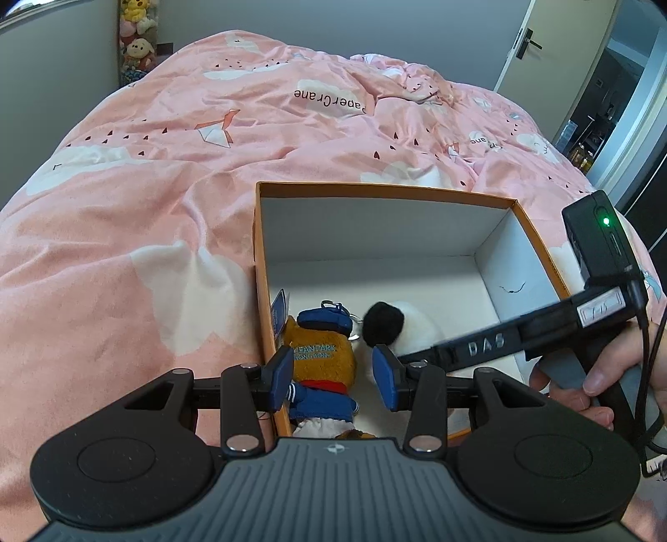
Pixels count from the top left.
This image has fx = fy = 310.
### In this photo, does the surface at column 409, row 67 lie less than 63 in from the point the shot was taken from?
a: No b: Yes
b

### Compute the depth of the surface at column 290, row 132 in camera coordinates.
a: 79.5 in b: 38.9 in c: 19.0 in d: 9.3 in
c

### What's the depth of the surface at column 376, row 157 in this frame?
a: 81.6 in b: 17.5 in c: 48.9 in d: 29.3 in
b

